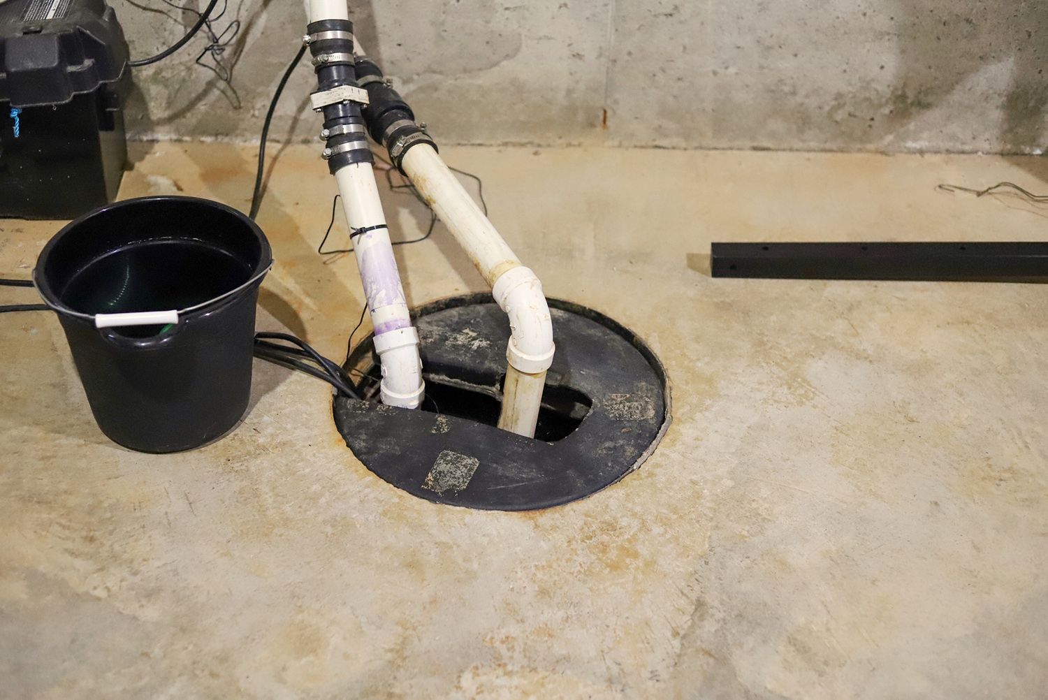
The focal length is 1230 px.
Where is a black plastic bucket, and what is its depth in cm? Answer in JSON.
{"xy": [155, 279], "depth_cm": 163.1}
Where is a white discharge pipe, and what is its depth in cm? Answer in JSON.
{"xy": [502, 282], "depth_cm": 160.8}
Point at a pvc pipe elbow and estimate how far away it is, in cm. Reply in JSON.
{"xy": [526, 320], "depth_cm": 157.7}
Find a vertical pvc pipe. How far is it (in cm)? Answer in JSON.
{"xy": [381, 288], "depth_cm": 163.2}
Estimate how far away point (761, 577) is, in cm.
147.5
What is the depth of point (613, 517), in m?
1.53
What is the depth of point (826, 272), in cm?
191.7
